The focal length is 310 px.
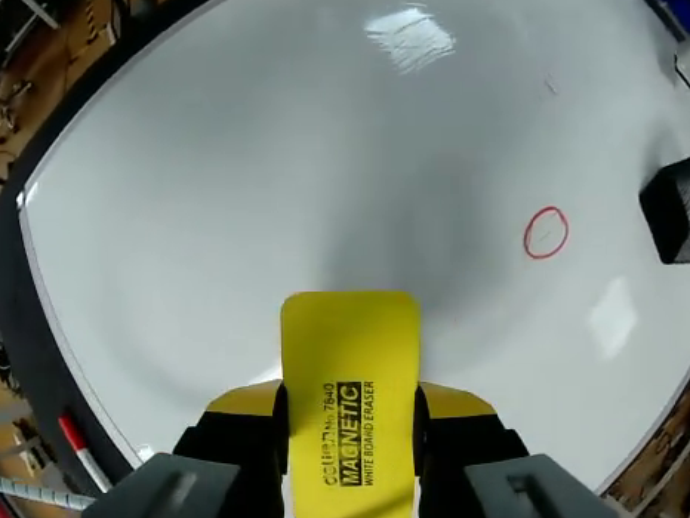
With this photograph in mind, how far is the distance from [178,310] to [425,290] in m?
0.152

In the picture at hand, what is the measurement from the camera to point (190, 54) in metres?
0.185

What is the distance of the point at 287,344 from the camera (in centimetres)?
9.7

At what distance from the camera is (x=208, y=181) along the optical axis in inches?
7.05

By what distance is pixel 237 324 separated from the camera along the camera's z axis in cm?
17.4

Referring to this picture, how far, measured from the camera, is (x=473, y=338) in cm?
17.0

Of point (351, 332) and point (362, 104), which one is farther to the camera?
point (362, 104)

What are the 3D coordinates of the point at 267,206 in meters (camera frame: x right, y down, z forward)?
(-0.046, -0.031, 0.177)

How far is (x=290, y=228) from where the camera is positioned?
176mm

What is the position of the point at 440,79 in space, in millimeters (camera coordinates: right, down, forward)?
(64, -120, 177)

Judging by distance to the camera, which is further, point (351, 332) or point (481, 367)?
point (481, 367)

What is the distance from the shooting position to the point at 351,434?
0.089 m

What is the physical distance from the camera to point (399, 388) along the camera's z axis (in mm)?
94

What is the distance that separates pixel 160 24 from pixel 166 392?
0.312 m

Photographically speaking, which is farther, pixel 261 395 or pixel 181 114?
pixel 181 114

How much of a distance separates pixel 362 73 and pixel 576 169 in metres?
0.166

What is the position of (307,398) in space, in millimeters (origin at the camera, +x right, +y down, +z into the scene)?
(-12, 45, 93)

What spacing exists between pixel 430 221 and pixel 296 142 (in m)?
0.092

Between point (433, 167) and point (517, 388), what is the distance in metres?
0.151

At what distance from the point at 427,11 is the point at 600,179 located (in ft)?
0.611

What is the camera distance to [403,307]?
0.334ft
